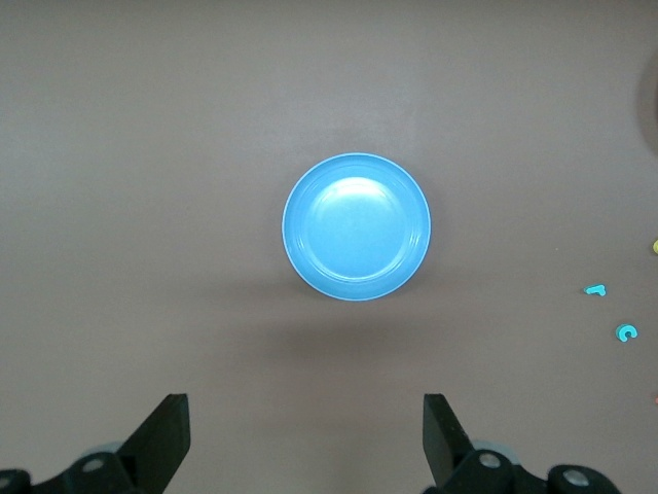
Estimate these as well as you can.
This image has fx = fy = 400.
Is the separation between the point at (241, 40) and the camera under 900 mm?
Yes
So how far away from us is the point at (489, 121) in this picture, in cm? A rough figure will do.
53 cm
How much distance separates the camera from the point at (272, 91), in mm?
530 mm
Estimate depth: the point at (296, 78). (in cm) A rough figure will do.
53 cm
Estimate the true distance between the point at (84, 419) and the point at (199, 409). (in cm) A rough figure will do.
18 cm
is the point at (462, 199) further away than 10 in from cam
Yes
